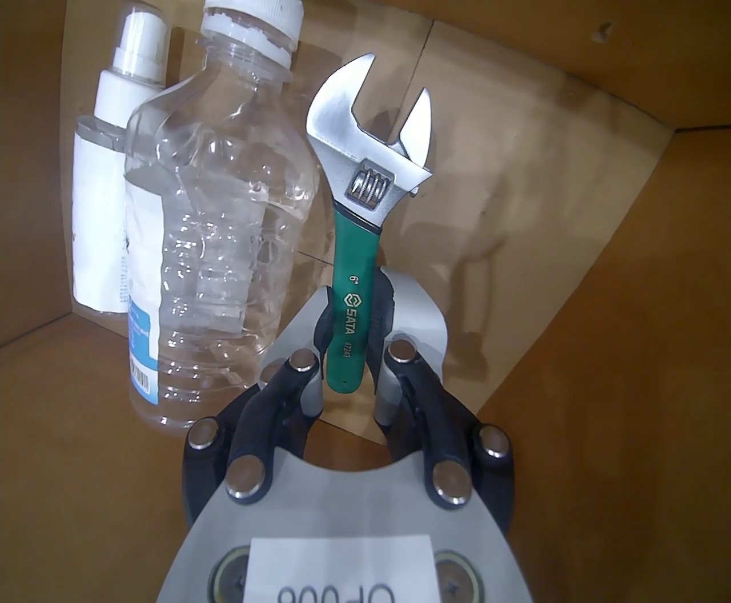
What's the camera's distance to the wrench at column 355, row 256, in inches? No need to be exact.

Close to 4 inches.

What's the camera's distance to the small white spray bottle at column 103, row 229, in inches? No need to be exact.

Close to 4 inches.

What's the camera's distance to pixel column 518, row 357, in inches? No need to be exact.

Close to 5 inches.

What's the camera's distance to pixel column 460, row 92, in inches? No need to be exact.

Close to 4 inches.

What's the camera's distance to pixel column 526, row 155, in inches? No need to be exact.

Close to 4 inches.

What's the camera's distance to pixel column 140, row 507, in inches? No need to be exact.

Close to 4 inches.

